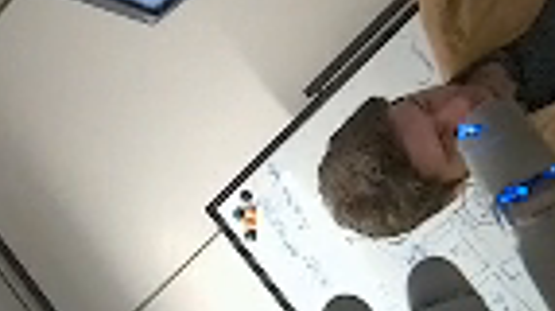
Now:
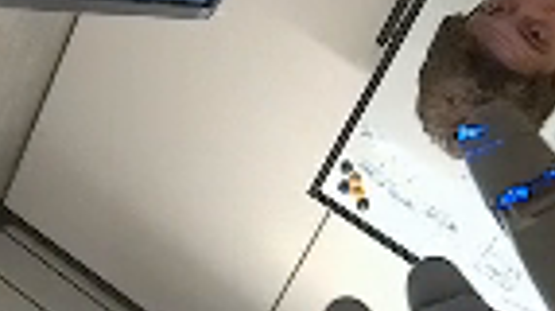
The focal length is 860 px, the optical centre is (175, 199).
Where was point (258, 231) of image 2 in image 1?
[150, 228]
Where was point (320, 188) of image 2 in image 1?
[217, 207]
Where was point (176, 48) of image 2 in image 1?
[118, 34]
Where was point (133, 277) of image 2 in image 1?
[20, 233]
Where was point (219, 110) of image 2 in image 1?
[145, 103]
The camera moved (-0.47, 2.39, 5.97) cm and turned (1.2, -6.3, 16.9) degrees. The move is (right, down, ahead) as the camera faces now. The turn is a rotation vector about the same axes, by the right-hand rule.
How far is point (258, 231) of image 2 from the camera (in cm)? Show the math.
In image 1: (150, 228)
Lens distortion: small
Without the rotation = (150, 228) rotated by (-1.2, 6.3, -16.9) degrees = (256, 238)
Shift in y = 238 − 231 = 7 px, too small to triangulate
Depth ≈ 248.2 cm
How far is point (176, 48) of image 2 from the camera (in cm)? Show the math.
In image 1: (118, 34)
Lens distortion: small, but non-square pixels can throw off triangulation
Depth ≈ 247.0 cm
